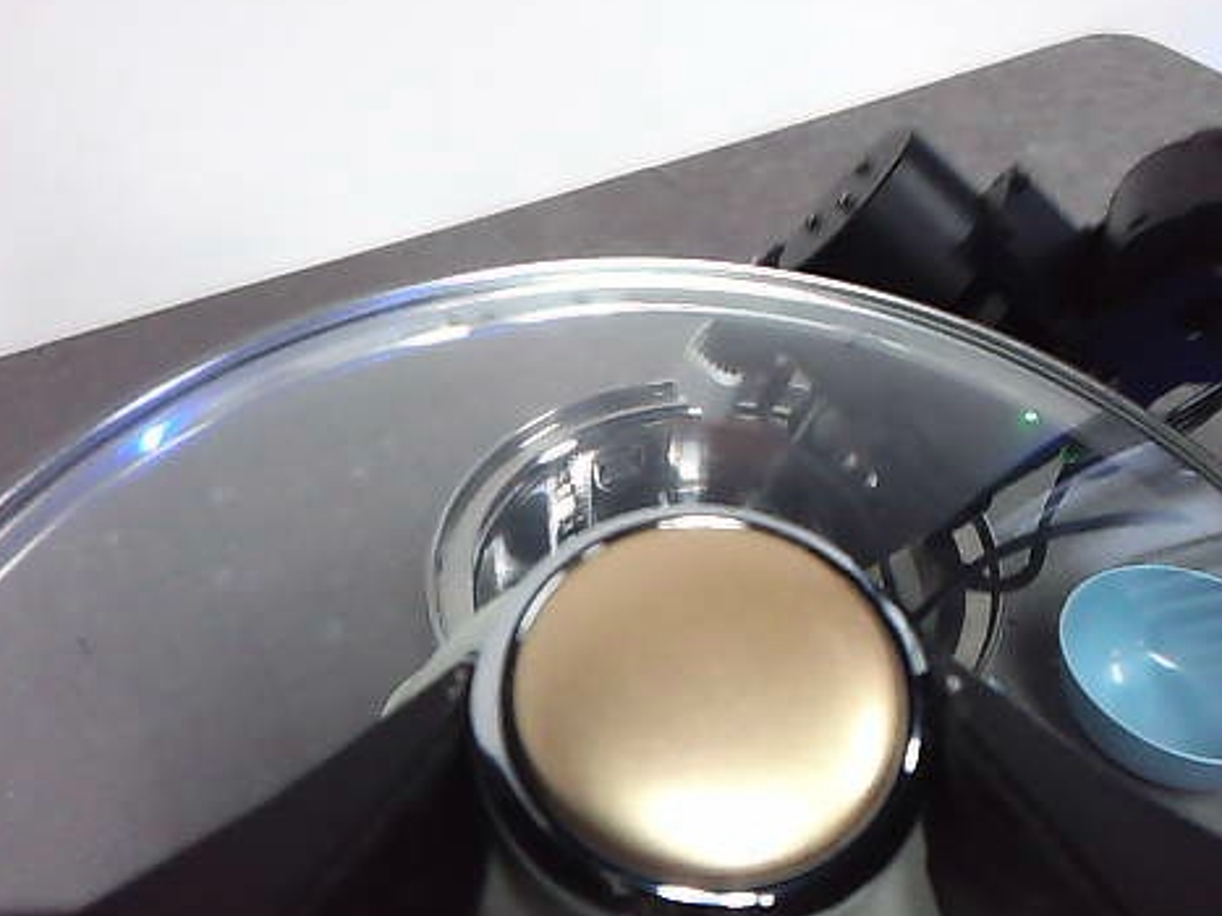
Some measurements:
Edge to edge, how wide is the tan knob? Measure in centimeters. Around 3.5 centimeters.
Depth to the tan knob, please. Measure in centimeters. Around 10.6 centimeters.
